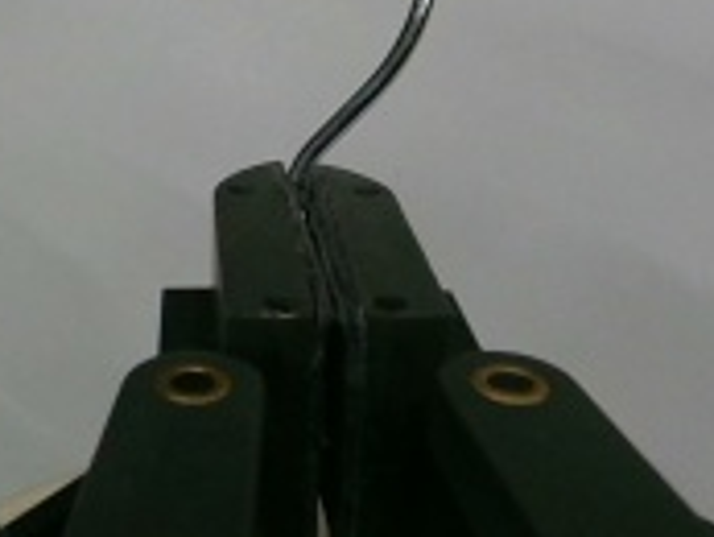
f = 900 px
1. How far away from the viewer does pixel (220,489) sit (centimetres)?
6.0 centimetres
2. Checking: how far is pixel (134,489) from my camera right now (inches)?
2.3 inches
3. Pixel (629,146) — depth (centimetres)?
20.1 centimetres
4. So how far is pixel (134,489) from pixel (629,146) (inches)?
6.5 inches
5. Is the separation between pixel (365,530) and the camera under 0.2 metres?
yes
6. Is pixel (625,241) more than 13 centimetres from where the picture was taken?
yes
